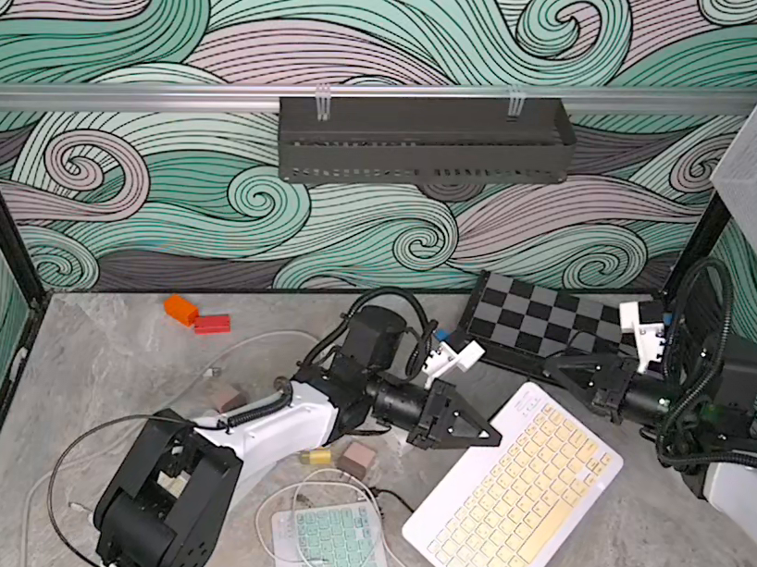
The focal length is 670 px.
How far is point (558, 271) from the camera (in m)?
1.255
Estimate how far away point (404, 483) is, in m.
0.988
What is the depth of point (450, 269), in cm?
125.5
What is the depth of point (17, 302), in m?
1.232
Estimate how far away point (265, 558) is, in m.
0.910
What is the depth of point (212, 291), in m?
1.254
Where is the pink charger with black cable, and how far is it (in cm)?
(356, 460), 99.3 cm
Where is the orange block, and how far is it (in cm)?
(177, 306), 121.0 cm
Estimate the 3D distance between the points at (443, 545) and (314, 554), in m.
0.215
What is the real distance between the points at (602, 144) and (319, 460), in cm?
66.3
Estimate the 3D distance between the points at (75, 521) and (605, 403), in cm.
71.9
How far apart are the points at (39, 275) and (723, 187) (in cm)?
115.0
